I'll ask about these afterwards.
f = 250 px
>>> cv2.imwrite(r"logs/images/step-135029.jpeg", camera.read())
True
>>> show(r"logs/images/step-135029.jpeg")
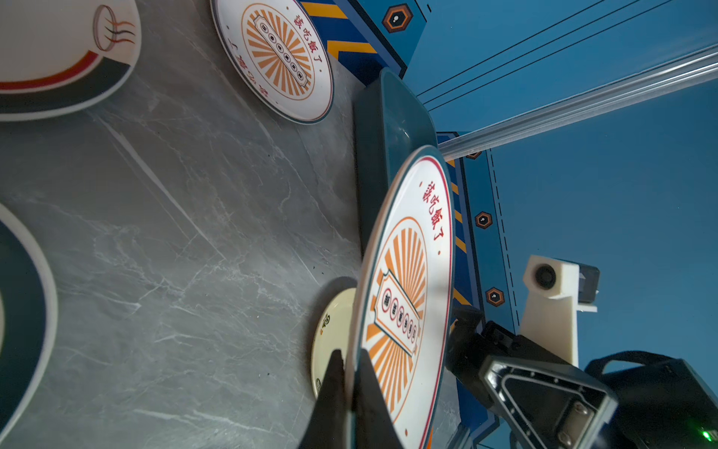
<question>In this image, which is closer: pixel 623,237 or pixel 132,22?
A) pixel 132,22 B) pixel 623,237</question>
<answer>A) pixel 132,22</answer>
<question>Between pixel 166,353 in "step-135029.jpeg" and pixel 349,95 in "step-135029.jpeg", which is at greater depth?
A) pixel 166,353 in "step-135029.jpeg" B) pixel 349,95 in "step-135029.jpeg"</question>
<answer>B) pixel 349,95 in "step-135029.jpeg"</answer>
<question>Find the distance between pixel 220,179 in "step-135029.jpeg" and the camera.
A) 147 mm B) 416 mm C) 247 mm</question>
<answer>C) 247 mm</answer>
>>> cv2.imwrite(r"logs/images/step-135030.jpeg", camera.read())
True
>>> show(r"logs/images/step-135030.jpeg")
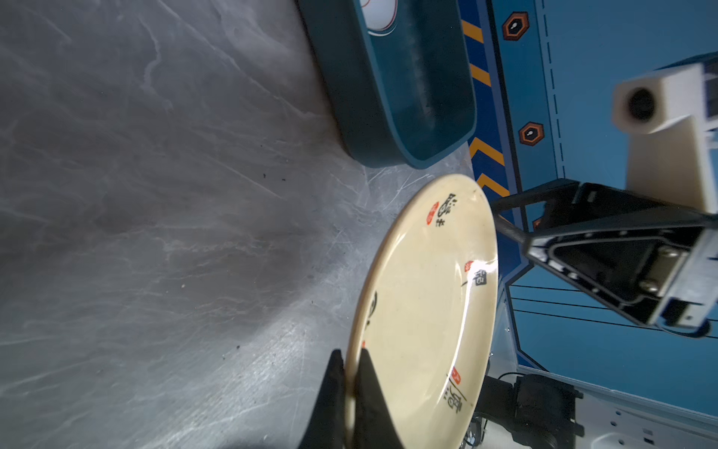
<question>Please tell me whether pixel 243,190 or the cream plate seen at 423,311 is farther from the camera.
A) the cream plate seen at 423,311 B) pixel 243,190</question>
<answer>B) pixel 243,190</answer>
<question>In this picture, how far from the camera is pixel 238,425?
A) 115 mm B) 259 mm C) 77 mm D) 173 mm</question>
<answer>D) 173 mm</answer>
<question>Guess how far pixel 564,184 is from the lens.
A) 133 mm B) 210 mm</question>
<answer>B) 210 mm</answer>
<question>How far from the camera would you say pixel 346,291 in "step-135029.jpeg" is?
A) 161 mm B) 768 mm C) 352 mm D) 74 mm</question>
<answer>C) 352 mm</answer>
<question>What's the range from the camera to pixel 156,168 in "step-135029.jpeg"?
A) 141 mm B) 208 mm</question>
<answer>B) 208 mm</answer>
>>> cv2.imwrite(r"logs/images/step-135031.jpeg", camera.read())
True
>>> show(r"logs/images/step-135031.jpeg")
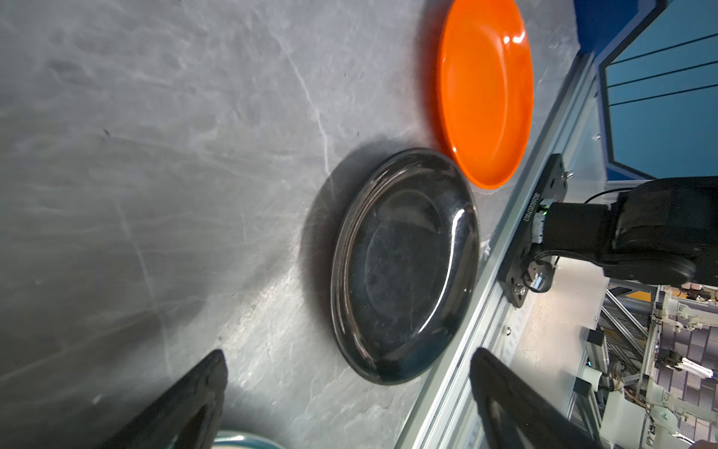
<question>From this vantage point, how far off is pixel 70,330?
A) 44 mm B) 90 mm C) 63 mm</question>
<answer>B) 90 mm</answer>
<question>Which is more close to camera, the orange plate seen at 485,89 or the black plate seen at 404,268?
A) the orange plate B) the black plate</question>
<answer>B) the black plate</answer>
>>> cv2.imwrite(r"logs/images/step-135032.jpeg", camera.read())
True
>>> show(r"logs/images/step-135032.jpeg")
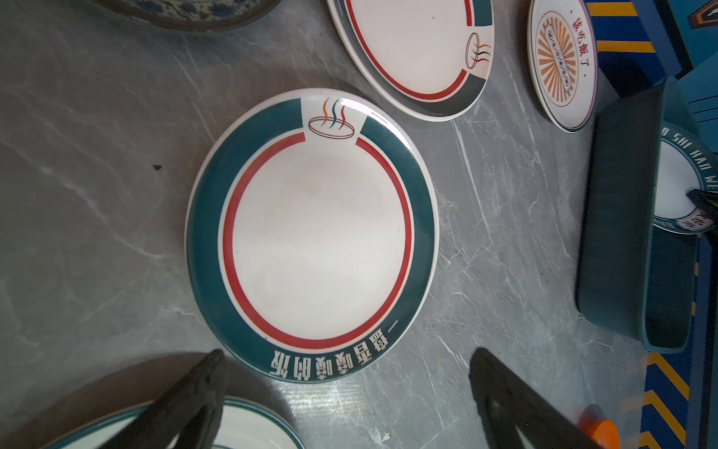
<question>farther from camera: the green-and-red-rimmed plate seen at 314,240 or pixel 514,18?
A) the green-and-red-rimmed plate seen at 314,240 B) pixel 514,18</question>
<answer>B) pixel 514,18</answer>
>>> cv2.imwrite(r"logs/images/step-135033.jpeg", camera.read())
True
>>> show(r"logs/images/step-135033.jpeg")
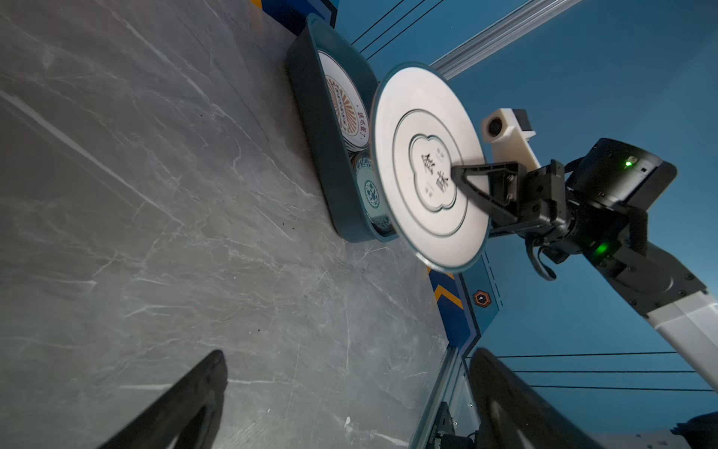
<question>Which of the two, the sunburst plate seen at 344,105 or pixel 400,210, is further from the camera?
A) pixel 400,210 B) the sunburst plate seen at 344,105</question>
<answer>B) the sunburst plate seen at 344,105</answer>
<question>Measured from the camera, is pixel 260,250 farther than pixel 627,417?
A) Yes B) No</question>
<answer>B) No</answer>
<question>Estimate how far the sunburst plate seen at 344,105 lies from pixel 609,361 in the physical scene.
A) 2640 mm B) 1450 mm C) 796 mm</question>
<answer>C) 796 mm</answer>
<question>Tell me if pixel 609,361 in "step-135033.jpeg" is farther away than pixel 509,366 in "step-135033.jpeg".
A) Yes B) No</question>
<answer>B) No</answer>
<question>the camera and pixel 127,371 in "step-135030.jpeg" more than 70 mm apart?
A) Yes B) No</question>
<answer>A) Yes</answer>
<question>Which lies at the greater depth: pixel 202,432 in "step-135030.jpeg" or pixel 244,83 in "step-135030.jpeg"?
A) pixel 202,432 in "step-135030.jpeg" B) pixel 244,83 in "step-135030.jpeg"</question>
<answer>B) pixel 244,83 in "step-135030.jpeg"</answer>
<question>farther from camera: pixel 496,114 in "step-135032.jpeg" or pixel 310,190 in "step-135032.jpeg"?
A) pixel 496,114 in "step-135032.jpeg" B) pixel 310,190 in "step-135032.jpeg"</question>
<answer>A) pixel 496,114 in "step-135032.jpeg"</answer>
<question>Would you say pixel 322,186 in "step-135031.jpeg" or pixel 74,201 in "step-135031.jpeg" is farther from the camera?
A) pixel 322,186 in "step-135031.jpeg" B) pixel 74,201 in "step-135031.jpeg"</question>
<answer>A) pixel 322,186 in "step-135031.jpeg"</answer>
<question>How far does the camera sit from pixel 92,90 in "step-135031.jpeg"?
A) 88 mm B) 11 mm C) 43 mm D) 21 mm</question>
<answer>A) 88 mm</answer>
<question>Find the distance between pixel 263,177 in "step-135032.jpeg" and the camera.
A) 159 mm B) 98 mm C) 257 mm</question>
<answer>A) 159 mm</answer>
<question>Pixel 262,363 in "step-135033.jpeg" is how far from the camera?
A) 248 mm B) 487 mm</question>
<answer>A) 248 mm</answer>
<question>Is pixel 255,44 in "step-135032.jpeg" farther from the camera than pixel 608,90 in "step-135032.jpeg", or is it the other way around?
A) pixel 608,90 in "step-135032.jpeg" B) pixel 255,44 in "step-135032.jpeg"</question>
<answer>A) pixel 608,90 in "step-135032.jpeg"</answer>
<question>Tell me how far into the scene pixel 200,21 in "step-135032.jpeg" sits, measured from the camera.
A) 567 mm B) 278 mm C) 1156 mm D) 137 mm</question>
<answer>D) 137 mm</answer>
